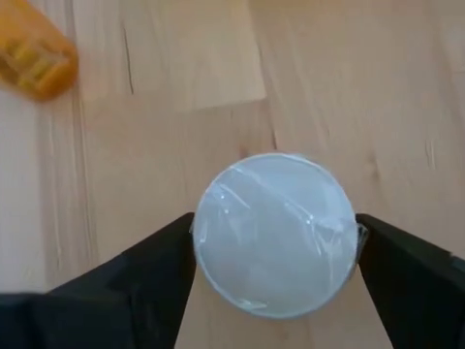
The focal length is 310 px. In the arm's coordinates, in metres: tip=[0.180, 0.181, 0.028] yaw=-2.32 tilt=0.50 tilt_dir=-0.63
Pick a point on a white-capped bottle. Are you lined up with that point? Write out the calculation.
White-capped bottle: at (274, 234)
Where the gripper would land: (280, 226)
Gap right in the image: about -0.002 m
Gap up in the image: about -0.001 m
Image right, in the arm's axes = (cos(yaw), sin(yaw)) = (cos(-2.32), sin(-2.32)) = (-0.681, -0.732)
Image up, in the arm's axes = (-sin(yaw), cos(yaw)) = (0.732, -0.681)
Move = gap right * image right + gap up * image up = -0.002 * (-0.681, -0.732) + (-0.001) * (0.732, -0.681) = (0.001, 0.002) m
Goal = tip + move = (0.180, 0.181) + (0.001, 0.002) = (0.181, 0.183) m
Distance to move = sqrt(0.001^2 + 0.002^2) = 0.002 m
Lined up (within 0.02 m)? 0.002 < 0.02, so yes
